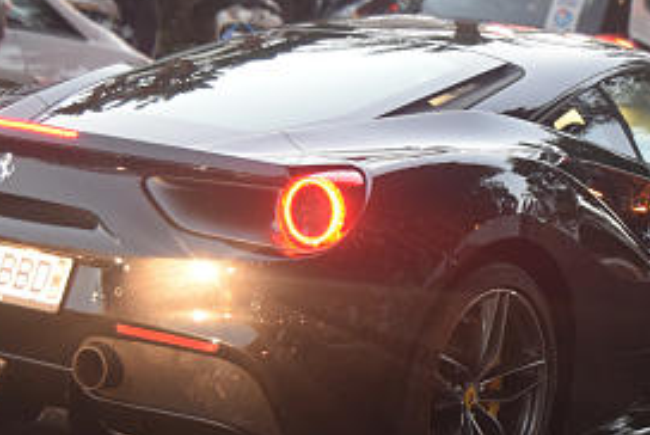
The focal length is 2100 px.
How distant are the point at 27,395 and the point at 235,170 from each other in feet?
2.47

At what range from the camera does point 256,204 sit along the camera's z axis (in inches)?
187

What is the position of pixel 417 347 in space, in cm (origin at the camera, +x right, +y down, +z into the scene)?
(21, 30, 486)

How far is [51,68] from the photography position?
910 cm

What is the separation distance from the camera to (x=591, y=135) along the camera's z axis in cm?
565

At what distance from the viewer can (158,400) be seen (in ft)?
15.6

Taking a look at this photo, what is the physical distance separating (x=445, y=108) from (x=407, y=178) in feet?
1.82

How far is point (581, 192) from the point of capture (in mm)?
5405

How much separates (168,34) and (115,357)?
1632 cm

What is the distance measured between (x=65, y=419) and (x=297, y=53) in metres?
1.38

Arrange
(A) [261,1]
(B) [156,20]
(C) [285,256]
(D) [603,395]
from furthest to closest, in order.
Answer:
1. (A) [261,1]
2. (B) [156,20]
3. (D) [603,395]
4. (C) [285,256]

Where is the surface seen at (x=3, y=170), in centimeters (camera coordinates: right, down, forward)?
(-76, -11, 503)

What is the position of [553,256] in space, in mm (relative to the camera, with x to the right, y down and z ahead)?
(572, 99, 5244)

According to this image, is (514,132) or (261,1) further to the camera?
(261,1)

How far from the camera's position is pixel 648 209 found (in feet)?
18.6

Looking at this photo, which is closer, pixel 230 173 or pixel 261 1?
pixel 230 173

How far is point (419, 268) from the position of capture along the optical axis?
15.8ft

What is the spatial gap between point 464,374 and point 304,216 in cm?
69

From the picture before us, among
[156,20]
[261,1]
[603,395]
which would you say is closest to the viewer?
[603,395]

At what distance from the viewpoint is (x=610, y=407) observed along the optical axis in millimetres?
5575

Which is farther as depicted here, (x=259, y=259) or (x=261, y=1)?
(x=261, y=1)

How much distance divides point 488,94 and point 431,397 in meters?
0.97

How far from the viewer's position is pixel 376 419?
4.82 meters
